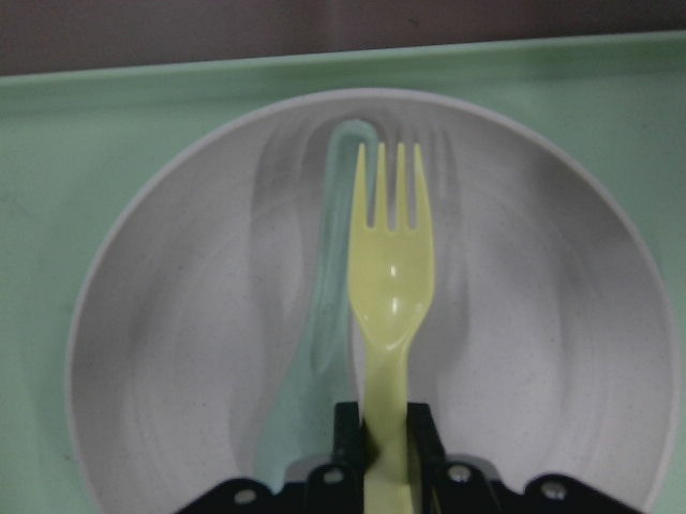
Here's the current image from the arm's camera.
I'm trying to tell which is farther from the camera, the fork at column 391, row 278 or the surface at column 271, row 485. The surface at column 271, row 485 is the farther one.
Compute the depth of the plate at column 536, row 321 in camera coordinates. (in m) I'd say 0.181 m.
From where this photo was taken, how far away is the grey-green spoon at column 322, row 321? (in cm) Estimated at 17.9 cm.
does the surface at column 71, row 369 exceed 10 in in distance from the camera No
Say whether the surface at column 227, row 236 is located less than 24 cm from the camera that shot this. Yes
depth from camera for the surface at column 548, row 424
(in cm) 18.4 cm, roughly.
